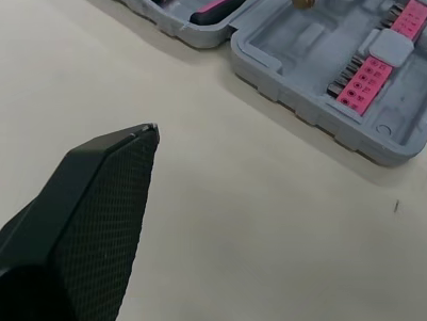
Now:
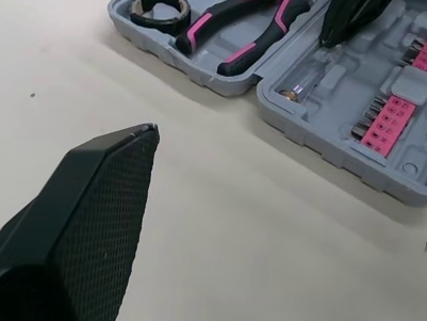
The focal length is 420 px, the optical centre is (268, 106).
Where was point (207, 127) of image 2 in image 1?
[176, 78]
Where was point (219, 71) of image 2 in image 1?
[192, 21]
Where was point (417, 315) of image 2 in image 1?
[386, 271]
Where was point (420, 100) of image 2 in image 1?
[397, 63]
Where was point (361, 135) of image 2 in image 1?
[337, 93]
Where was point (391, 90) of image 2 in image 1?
[369, 51]
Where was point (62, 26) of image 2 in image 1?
out of view
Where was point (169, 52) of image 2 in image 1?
out of view
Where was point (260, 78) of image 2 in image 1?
[235, 29]
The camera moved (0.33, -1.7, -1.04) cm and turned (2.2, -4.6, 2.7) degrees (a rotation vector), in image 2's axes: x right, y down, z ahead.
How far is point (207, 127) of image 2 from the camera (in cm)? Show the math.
In image 1: (176, 78)
Lens distortion: small
With the camera's turn undone = (176, 78) rotated by (-2.2, 4.6, -2.7) degrees = (210, 98)
Parallax in y = 98 - 127 = -29 px
Pixels from centre = 98 - 106 = -8 px
Depth = (focal length * move down - pixels from centre * move ahead) / parallax = (420 * (-1.7) - (-8) * (-1.04)) / (-29) = (-714 - 8.32) / (-29) = -722.32 / (-29) = 24.9 cm
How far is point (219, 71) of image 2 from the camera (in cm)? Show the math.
In image 1: (192, 21)
Lens distortion: small
With the camera's turn undone = (192, 21) rotated by (-2.2, 4.6, -2.7) degrees = (223, 41)
Parallax in y = 41 - 71 = -30 px
Pixels from centre = 41 - 106 = -65 px
Depth = (focal length * move down - pixels from centre * move ahead) / parallax = (420 * (-1.7) - (-65) * (-1.04)) / (-30) = (-714 - 67.6) / (-30) = -781.6 / (-30) = 26.1 cm
